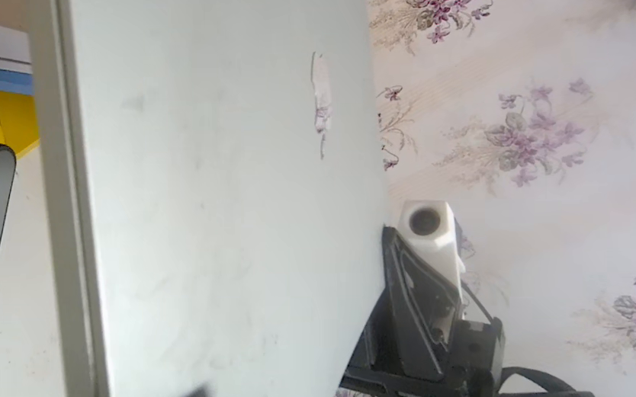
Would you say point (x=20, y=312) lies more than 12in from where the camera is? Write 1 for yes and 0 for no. 1
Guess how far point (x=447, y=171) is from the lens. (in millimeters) Roughly 818mm from the viewpoint.
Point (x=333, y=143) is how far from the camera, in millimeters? Point (x=333, y=143) sits about 211mm away.
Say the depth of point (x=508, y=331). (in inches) Close to 32.0in.
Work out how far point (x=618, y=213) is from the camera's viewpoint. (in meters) 0.782m, roughly.
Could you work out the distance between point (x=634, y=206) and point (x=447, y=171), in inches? They're about 8.0in apart.
